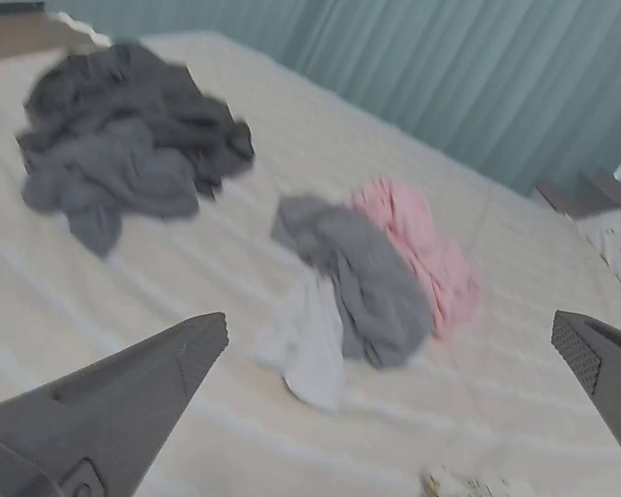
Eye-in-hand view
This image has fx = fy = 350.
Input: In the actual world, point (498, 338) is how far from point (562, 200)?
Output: 1.38 m
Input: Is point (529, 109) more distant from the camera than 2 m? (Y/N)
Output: N
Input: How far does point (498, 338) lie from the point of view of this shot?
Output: 0.53 m
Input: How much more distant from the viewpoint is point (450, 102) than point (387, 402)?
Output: 0.99 m
